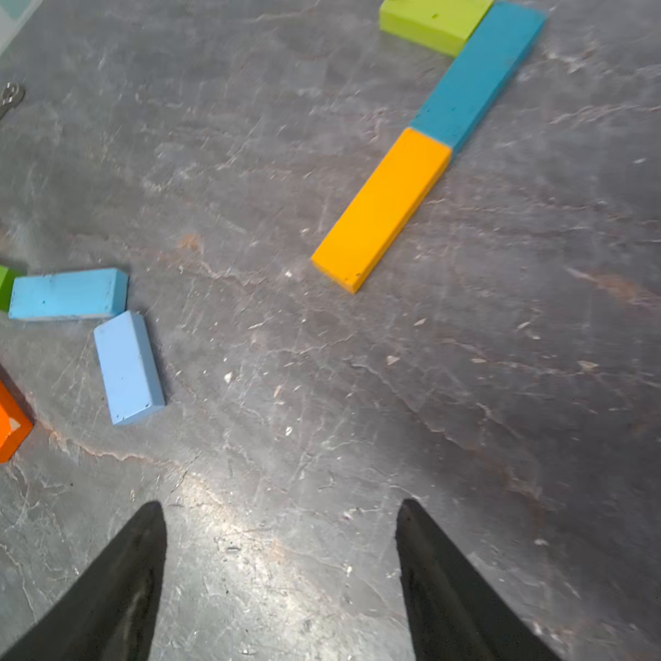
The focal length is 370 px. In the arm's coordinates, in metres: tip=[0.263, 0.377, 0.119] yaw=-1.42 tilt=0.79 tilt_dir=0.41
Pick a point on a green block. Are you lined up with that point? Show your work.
Green block: pixel (439, 23)
Going straight down, the gripper lands at: (334, 487)
Error right in the image ≈ 0.074 m
Error up in the image ≈ 0.245 m
Image right, in the arm's axes = (cos(yaw), sin(yaw)) = (cos(-1.42), sin(-1.42)) = (0.150, -0.989)
Image up, in the arm's axes = (-sin(yaw), cos(yaw)) = (0.989, 0.150)
Move = error right · image right + error up · image up = 0.074 · (0.150, -0.989) + 0.245 · (0.989, 0.150) = (0.253, -0.036) m
Target = tip + move = (0.263, 0.377) + (0.253, -0.036) = (0.516, 0.341) m
Length of the move = √(0.253² + (-0.036)²) = 0.256 m
Lined up (within 0.02 m)? 0.256 ≥ 0.02, so no
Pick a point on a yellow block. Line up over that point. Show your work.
Yellow block: pixel (387, 200)
Going straight down, the gripper lands at: (334, 487)
Error right in the image ≈ 0.036 m
Error up in the image ≈ 0.140 m
Image right, in the arm's axes = (cos(yaw), sin(yaw)) = (cos(-1.42), sin(-1.42)) = (0.150, -0.989)
Image up, in the arm's axes = (-sin(yaw), cos(yaw)) = (0.989, 0.150)
Move = error right · image right + error up · image up = 0.036 · (0.150, -0.989) + 0.140 · (0.989, 0.150) = (0.144, -0.015) m
Target = tip + move = (0.263, 0.377) + (0.144, -0.015) = (0.407, 0.362) m
Length of the move = √(0.144² + (-0.015)²) = 0.145 m
Lined up to begin with (within 0.02 m)? 0.145 ≥ 0.02, so no
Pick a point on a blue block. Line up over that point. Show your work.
Blue block: pixel (497, 47)
Going straight down, the gripper lands at: (334, 487)
Error right in the image ≈ 0.102 m
Error up in the image ≈ 0.219 m
Image right, in the arm's axes = (cos(yaw), sin(yaw)) = (cos(-1.42), sin(-1.42)) = (0.150, -0.989)
Image up, in the arm's axes = (-sin(yaw), cos(yaw)) = (0.989, 0.150)
Move = error right · image right + error up · image up = 0.102 · (0.150, -0.989) + 0.219 · (0.989, 0.150) = (0.232, -0.068) m
Target = tip + move = (0.263, 0.377) + (0.232, -0.068) = (0.495, 0.309) m
Length of the move = √(0.232² + (-0.068)²) = 0.242 m
Lined up to begin with (within 0.02 m)? 0.242 ≥ 0.02, so no
